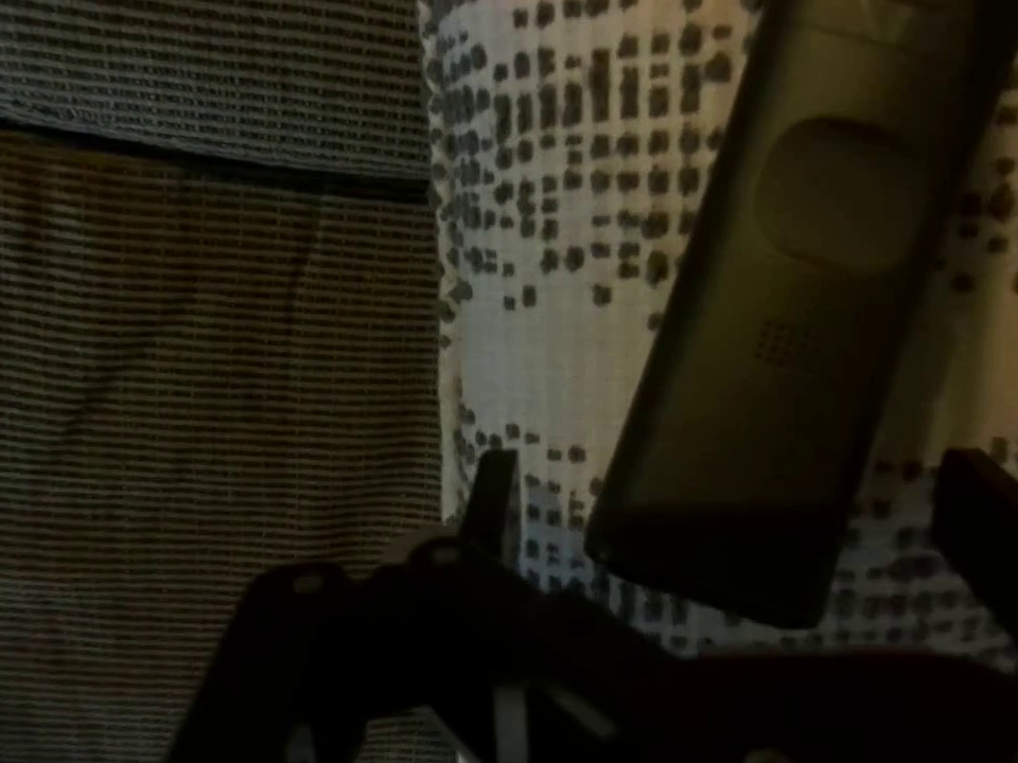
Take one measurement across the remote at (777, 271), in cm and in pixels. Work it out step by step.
True span ≈ 4.5 cm
Edge pixels: (689, 241), (911, 318)
Apparent span = √((911 - 689)² + (318 - 241)²) = 235 px
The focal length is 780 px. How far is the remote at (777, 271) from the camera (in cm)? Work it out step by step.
Depth = focal length × true span / apparent span = 780 × 4.5 / 235 = 14.9 cm
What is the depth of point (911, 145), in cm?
14.3
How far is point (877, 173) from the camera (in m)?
0.143
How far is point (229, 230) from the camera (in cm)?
33.1
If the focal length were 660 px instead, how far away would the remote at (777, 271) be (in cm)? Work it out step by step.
Depth = focal length × true span / apparent span = 660 × 4.5 / 235 = 12.6 cm
